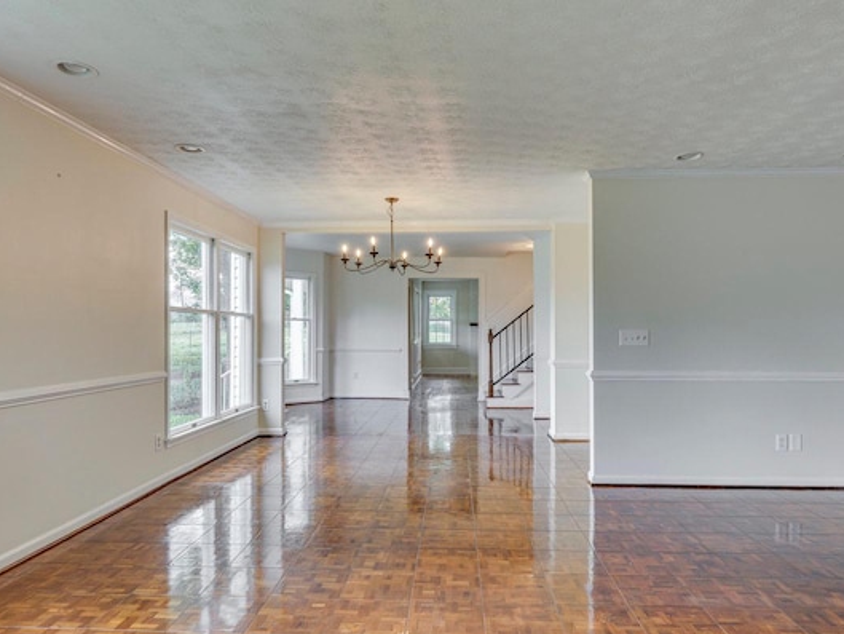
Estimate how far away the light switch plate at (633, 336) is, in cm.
425.4
